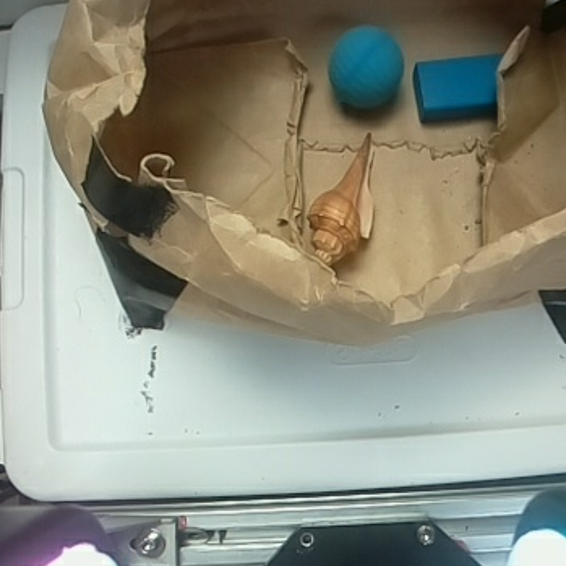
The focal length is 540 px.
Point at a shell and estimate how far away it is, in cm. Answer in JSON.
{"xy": [343, 213], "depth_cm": 27.0}
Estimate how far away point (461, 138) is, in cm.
30.2
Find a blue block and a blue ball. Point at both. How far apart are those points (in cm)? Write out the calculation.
Blue block: pixel (454, 88), depth ≈ 29.1 cm
Blue ball: pixel (367, 64), depth ≈ 28.1 cm
Difference across the image ≈ 5.1 cm
Depth difference = 29.1 − 28.1 = 1.0 cm
Distance = √(difference across the image² + depth difference²) = √(5.1² + 1.0²) = 5.2 cm
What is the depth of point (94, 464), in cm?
29.5
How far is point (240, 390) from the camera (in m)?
0.296
